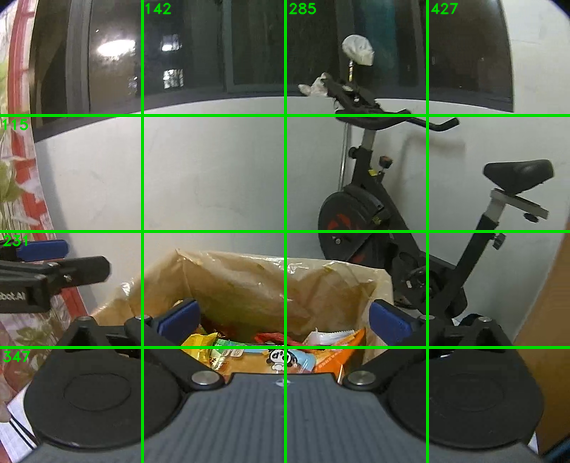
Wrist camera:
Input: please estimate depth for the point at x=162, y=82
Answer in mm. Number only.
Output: 1003
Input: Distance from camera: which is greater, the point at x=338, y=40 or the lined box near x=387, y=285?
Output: point at x=338, y=40
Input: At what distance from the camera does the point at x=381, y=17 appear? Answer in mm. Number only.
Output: 1084
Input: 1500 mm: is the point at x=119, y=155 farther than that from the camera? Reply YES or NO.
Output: NO
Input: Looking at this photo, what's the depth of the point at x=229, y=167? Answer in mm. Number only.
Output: 1156
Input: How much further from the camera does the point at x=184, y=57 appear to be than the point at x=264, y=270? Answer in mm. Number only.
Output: 679
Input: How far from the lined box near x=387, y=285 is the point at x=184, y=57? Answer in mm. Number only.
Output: 1320
